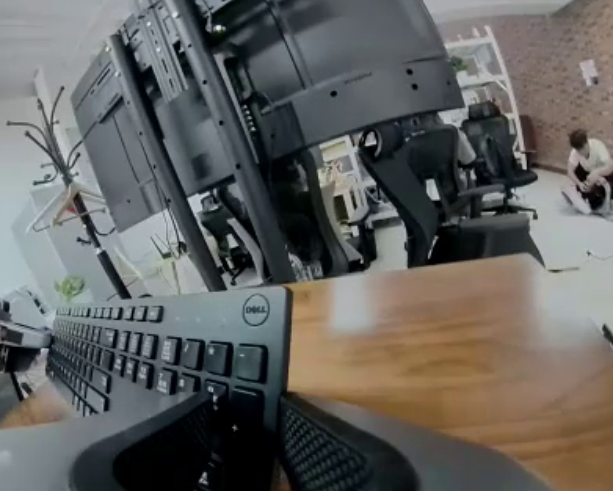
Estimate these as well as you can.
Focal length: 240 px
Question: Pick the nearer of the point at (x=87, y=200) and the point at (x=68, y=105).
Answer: the point at (x=87, y=200)

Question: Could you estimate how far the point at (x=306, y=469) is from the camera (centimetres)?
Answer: approx. 6.6 centimeters

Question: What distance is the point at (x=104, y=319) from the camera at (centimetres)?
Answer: approx. 12.6 centimeters

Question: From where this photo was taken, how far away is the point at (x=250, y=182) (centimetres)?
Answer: approx. 45.1 centimeters

